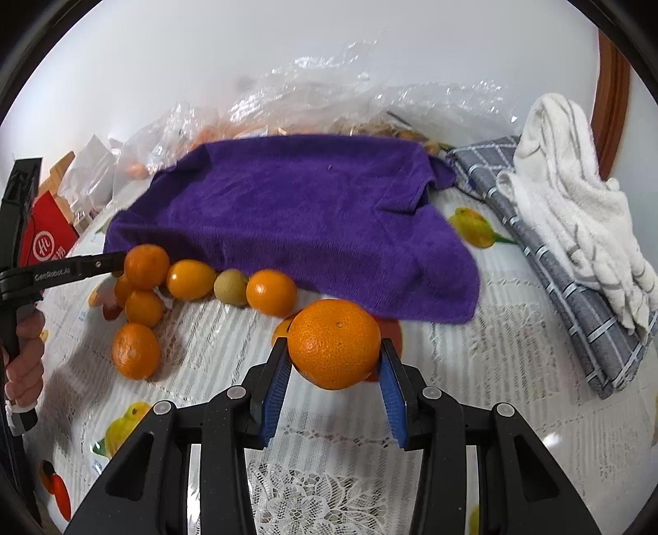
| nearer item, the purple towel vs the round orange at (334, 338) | the round orange |
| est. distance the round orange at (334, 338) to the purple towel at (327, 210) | 0.16 m |
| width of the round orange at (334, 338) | 0.04 m |
